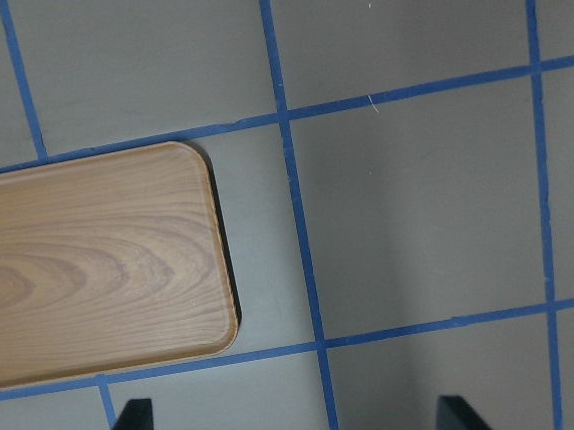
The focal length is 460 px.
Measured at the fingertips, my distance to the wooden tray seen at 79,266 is 379 millimeters.
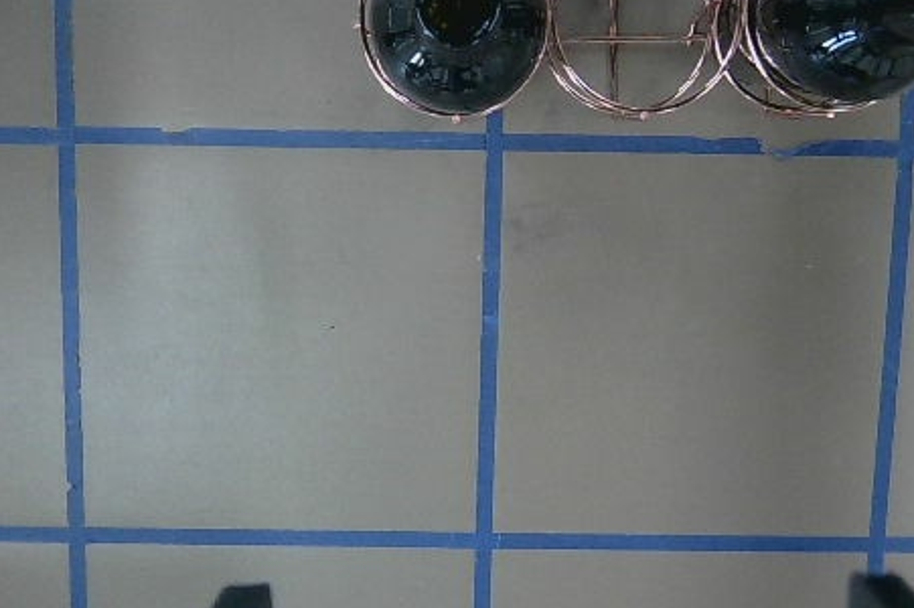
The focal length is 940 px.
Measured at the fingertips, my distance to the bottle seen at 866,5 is 271 millimeters.
